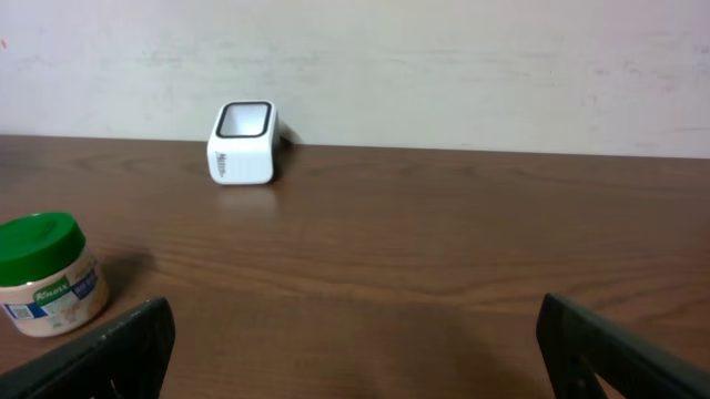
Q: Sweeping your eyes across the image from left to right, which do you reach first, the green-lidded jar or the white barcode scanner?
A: the green-lidded jar
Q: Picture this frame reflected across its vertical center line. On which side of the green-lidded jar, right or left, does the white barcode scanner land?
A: left
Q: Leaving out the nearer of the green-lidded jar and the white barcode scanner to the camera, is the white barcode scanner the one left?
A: yes
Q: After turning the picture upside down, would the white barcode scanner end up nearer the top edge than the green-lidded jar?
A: no
